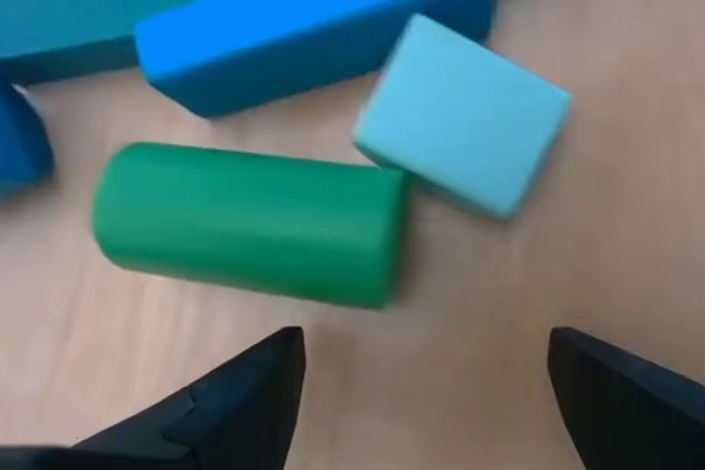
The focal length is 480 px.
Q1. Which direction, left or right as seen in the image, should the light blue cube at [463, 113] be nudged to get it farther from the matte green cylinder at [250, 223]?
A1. right

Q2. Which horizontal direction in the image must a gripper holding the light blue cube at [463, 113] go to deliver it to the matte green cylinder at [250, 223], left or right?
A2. left

